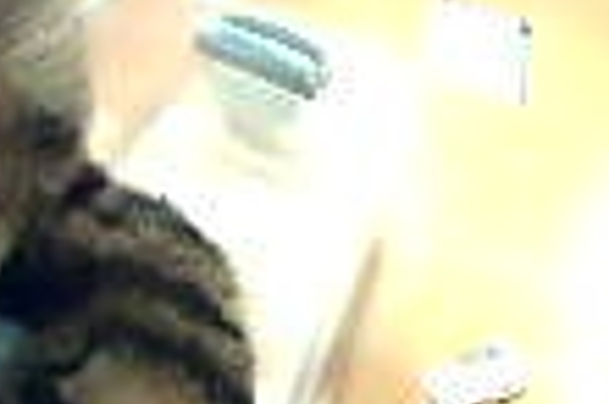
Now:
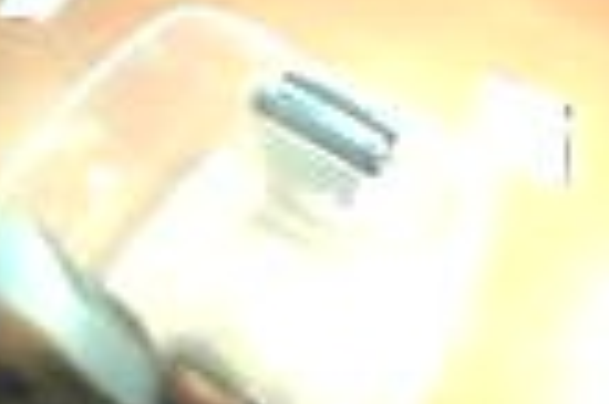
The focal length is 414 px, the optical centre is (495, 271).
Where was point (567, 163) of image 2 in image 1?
[523, 78]
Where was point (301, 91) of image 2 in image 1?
[238, 27]
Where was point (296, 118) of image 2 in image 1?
[232, 53]
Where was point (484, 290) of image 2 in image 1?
[443, 206]
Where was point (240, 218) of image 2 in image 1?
[203, 158]
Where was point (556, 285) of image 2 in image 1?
[517, 197]
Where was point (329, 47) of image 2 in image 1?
out of view
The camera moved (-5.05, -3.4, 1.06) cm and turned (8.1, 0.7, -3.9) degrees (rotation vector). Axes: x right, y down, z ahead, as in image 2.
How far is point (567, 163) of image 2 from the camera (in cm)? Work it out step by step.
Same point in image 1: (523, 78)
Lens distortion: too large to triangulate
Estimated depth ≈ 59.6 cm
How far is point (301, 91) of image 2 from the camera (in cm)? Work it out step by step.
Same point in image 1: (238, 27)
Lens distortion: too large to triangulate
Estimated depth ≈ 27.2 cm
